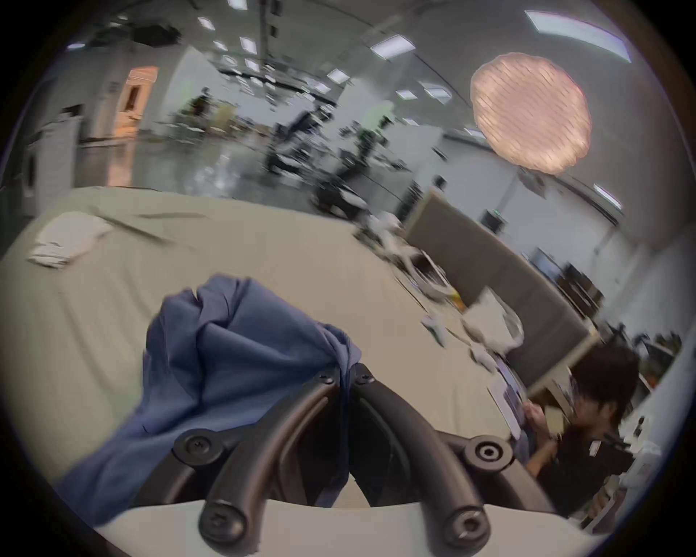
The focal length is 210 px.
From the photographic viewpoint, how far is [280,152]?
10.514 ft

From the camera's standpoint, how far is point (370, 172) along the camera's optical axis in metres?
3.590

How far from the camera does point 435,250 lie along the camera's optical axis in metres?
1.045

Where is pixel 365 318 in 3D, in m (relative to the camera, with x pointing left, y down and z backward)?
(-0.044, 0.101, -0.518)

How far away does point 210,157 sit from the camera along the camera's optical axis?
295.9cm

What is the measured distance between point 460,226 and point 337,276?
73.1 cm

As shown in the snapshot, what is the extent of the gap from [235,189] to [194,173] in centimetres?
81.0

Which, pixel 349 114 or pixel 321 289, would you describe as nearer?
pixel 321 289

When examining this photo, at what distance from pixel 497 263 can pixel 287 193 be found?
273.2 centimetres

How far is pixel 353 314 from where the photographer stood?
0.511 meters

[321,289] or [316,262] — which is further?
[316,262]

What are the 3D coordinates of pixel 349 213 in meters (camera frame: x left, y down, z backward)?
(-0.010, -0.883, -2.647)

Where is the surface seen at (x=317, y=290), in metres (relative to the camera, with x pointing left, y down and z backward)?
(0.080, 0.029, -0.523)

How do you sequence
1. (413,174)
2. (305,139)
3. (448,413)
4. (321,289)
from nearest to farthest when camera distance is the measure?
1. (448,413)
2. (321,289)
3. (413,174)
4. (305,139)

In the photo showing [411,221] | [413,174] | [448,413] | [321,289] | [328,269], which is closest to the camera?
[448,413]

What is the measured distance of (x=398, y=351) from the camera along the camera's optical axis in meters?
0.469

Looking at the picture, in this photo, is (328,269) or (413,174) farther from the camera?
(413,174)

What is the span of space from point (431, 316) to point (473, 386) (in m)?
0.256

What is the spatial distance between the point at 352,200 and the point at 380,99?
4.577 meters

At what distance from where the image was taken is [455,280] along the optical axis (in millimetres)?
934

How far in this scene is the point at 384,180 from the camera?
3.161 metres

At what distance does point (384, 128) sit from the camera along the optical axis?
7.199ft

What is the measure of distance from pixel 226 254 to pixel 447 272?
965 millimetres
